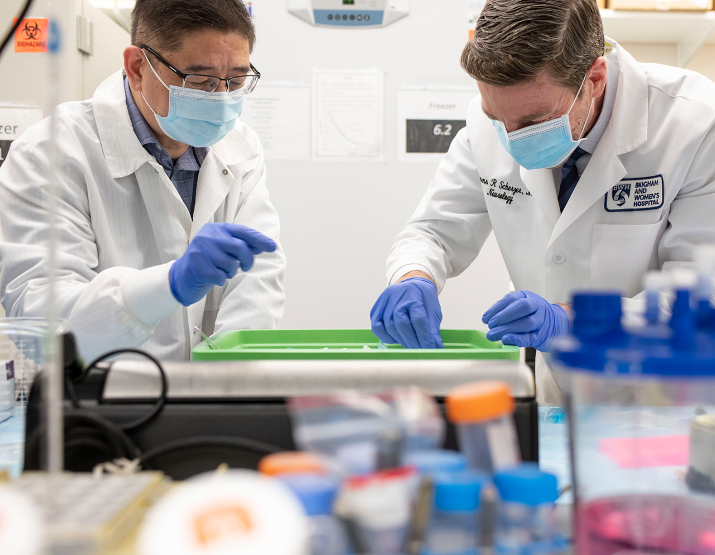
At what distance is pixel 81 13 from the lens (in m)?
1.85

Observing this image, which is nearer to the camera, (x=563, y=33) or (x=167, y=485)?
(x=167, y=485)

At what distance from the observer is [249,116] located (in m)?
2.06

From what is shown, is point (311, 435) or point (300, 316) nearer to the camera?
point (311, 435)

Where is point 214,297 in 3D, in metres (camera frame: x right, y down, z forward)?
(-0.38, 0.05, 1.40)

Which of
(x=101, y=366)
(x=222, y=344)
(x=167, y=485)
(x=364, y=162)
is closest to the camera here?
(x=167, y=485)

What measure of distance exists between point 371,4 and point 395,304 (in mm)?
1417

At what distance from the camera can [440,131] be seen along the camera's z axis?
2.10 metres

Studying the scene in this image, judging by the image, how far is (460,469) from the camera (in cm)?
37

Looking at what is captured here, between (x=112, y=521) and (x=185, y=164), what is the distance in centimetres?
113

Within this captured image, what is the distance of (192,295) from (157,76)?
0.56 m

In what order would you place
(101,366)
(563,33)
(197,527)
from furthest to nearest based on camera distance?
(563,33) > (101,366) > (197,527)

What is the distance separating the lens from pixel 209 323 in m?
1.41

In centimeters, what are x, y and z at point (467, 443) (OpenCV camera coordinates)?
(8, 13, 40)

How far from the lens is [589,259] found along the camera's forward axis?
126 centimetres

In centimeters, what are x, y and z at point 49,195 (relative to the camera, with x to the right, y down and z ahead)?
(-20, -5, 35)

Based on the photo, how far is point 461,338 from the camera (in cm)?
109

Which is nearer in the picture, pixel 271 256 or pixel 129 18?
pixel 271 256

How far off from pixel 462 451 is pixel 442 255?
3.45 ft

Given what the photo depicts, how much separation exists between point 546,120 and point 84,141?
104 centimetres

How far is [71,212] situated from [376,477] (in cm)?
108

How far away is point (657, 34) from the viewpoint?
2281 mm

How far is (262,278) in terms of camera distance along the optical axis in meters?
1.37
